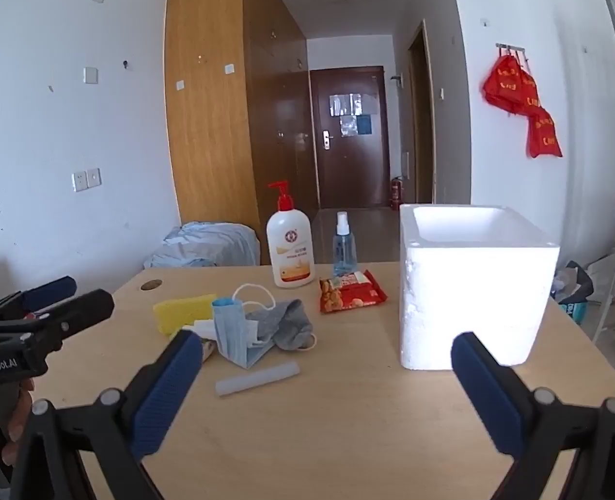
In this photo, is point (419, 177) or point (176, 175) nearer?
point (176, 175)

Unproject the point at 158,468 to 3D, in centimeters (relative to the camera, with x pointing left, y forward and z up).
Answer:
(15.6, 21.2, -22.0)

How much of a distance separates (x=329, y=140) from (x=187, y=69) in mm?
2669

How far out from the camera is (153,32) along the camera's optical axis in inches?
52.89

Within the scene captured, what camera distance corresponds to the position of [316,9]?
245.4 centimetres

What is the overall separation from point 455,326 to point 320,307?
0.238m

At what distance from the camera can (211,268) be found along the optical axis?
69.3 cm

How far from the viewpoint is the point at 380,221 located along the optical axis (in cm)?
349.4

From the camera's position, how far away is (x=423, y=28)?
1.765 meters

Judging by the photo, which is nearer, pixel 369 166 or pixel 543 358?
pixel 543 358

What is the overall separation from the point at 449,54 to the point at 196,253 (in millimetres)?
1925

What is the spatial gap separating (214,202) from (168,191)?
32.7cm

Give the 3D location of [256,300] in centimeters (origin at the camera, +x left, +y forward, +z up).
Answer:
(9.4, 53.4, -9.3)

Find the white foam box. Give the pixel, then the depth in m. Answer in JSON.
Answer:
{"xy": [473, 285], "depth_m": 0.263}

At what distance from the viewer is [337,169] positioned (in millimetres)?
4071

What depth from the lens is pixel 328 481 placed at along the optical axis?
204 millimetres

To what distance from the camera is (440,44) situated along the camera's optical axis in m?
1.531

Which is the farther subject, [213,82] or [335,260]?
[213,82]
